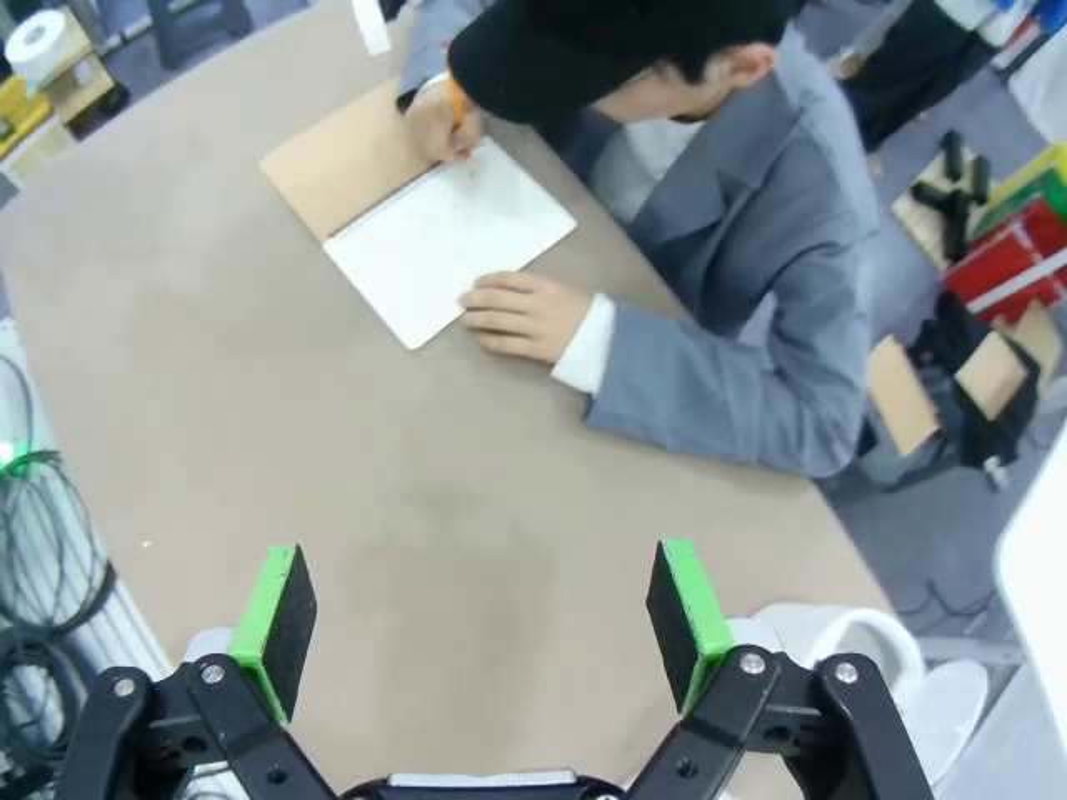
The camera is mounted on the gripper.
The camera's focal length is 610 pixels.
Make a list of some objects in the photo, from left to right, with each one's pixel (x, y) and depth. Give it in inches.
- cardboard box: [87, 80]; 51.6 in
- open notebook: [410, 235]; 22.0 in
- black cap: [519, 60]; 13.1 in
- white tape roll: [807, 634]; 16.4 in
- cardboard box: [909, 417]; 45.1 in
- cardboard box: [992, 374]; 45.1 in
- red box: [1022, 260]; 54.3 in
- cardboard box: [1036, 332]; 54.9 in

